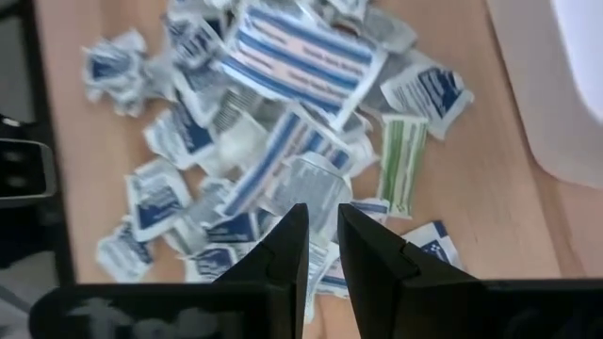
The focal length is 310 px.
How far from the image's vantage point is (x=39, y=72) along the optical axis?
0.254 metres

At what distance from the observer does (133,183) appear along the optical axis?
0.223 metres

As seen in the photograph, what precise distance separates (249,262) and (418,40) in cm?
17.1

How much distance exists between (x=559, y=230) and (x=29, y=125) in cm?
36.7

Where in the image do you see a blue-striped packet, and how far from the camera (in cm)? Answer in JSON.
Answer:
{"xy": [301, 58], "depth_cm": 17.8}

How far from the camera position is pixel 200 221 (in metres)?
0.201

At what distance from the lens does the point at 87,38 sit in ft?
0.797

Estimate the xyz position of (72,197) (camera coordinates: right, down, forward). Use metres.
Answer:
(-0.180, 0.022, 0.240)

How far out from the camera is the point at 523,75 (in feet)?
0.494

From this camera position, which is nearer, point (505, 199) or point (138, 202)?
point (505, 199)

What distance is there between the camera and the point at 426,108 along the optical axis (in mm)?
176

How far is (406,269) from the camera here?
0.064 meters

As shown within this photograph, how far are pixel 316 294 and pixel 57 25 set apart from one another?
295 millimetres

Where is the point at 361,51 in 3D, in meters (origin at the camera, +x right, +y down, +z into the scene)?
(0.035, -0.068, 0.177)

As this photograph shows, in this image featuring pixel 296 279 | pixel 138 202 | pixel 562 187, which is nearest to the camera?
pixel 296 279

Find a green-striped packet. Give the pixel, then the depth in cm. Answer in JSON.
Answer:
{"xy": [400, 163], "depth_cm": 17.7}

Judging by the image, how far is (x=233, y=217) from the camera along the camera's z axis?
0.192 meters

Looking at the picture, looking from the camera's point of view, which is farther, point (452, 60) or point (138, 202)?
point (138, 202)

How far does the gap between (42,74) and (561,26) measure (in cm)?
34.2
